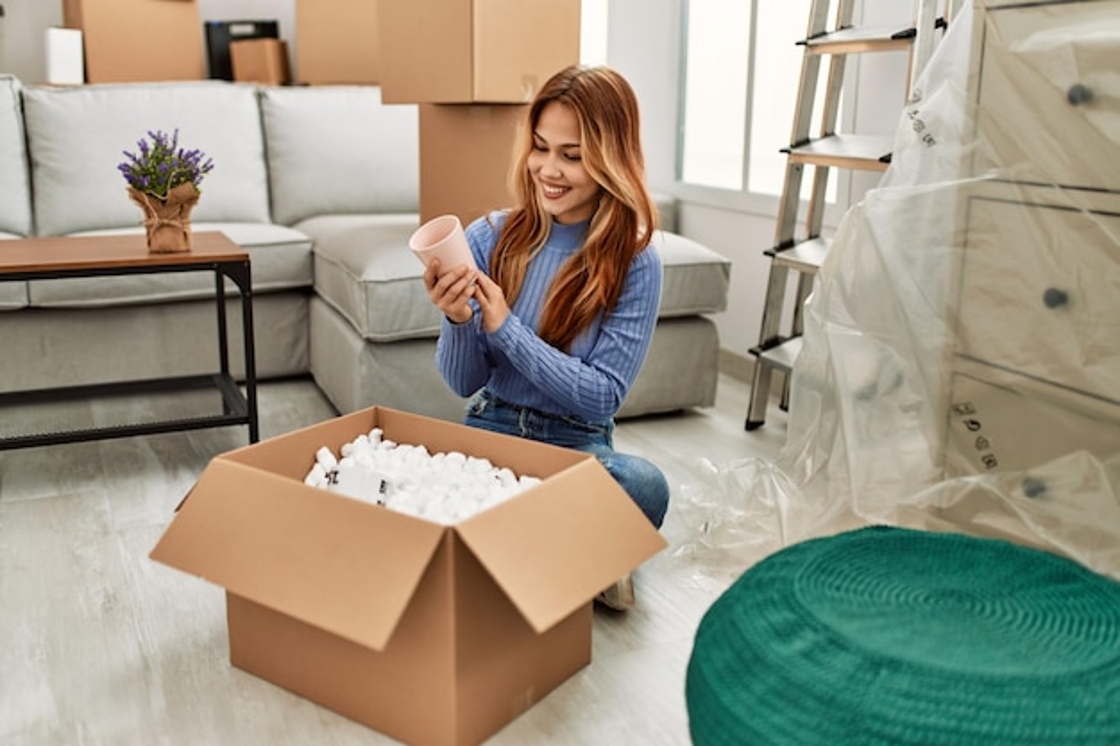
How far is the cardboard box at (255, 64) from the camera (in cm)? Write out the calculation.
Endpoints: (231, 61), (287, 61)
Real span ≈ 23.4 cm
Span in the image = 287 - 231 = 56 px
Focal length ≈ 1080 px
Distance = focal length * real span / span in the image = 1080 * 23.4 / 56 = 451.3 cm
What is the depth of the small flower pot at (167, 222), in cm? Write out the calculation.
Endpoints: (128, 194), (199, 194)
Real span ≈ 16.3 cm
Span in the image = 199 - 128 = 71 px
Distance = focal length * real span / span in the image = 1080 * 16.3 / 71 = 247.9 cm
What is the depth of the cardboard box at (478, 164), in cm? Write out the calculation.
Endpoints: (466, 104), (466, 225)
Real span ≈ 30.6 cm
Span in the image = 225 - 104 = 121 px
Distance = focal length * real span / span in the image = 1080 * 30.6 / 121 = 273.1 cm
